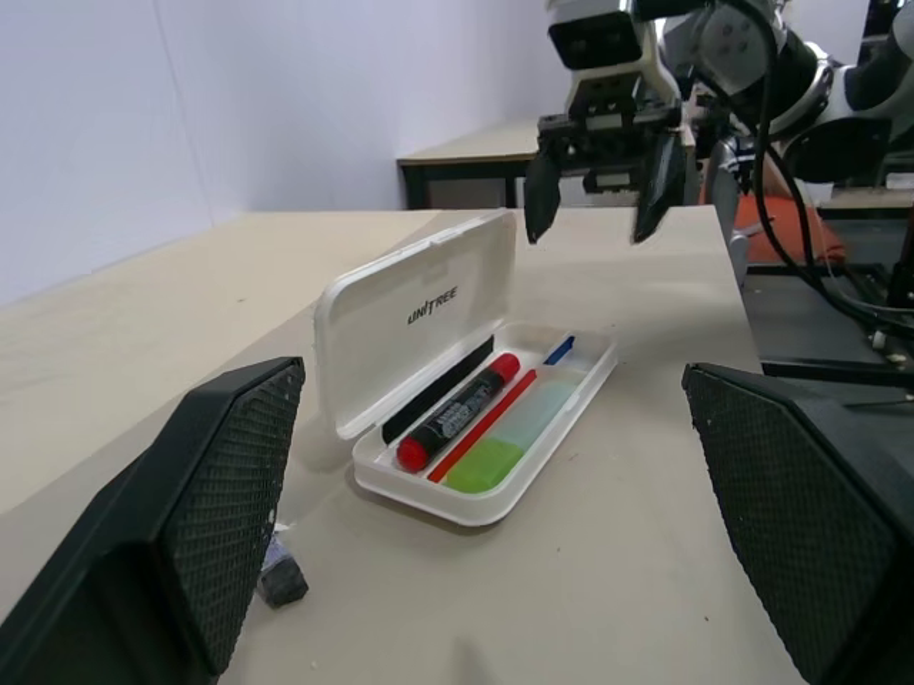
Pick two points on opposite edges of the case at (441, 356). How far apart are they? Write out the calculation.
Real span ≈ 12.4 cm
Endpoints: (369, 265), (535, 475)
Apparent span = √((535 - 369)² + (475 - 265)²) = 268 px
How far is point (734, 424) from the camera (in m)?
0.087
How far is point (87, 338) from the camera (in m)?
0.489
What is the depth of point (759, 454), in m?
0.080
